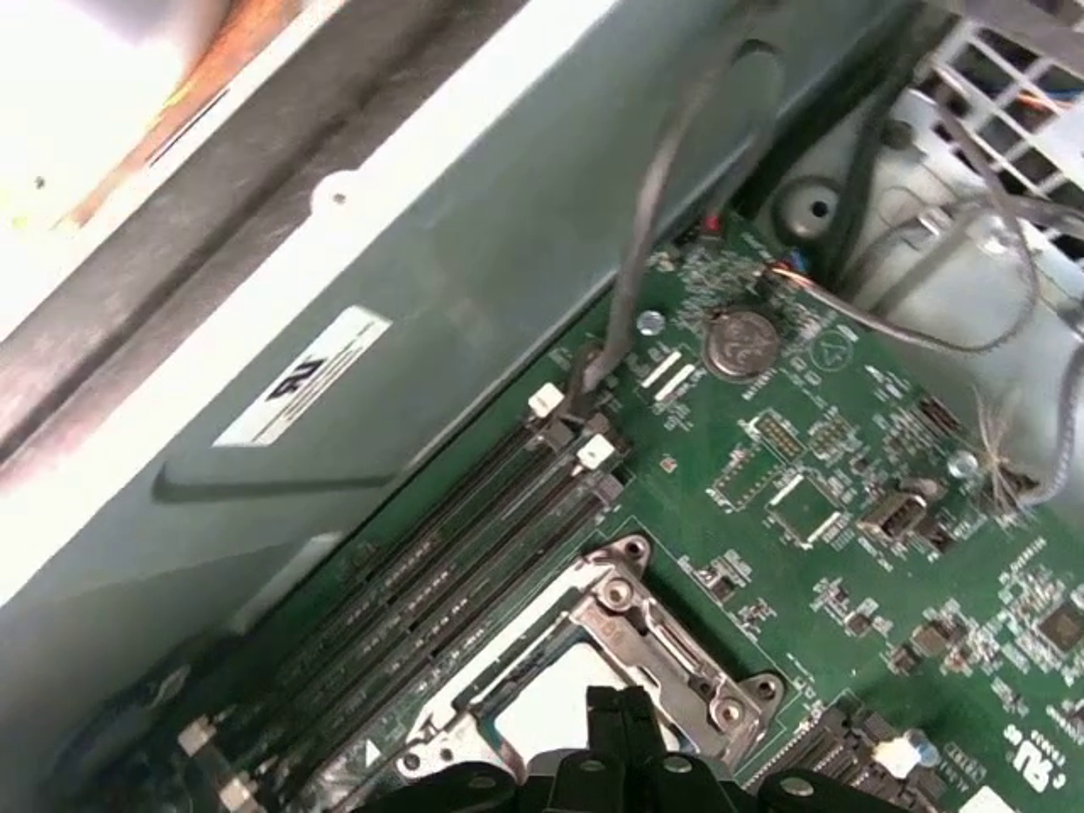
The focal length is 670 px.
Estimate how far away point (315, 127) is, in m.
0.06
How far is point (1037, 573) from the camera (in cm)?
19.3
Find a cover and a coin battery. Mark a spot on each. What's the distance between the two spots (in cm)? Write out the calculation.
Cover: at (652, 627), depth ≈ 19.6 cm
Coin battery: at (741, 342), depth ≈ 20.0 cm
Offset in the image plane ≈ 8.8 cm
Depth offset = 20.0 − 19.6 = 0.4 cm
Total distance = √(offset in the image plane² + depth offset²) = √(8.8² + 0.4²) = 8.8 cm
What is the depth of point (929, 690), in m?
0.19
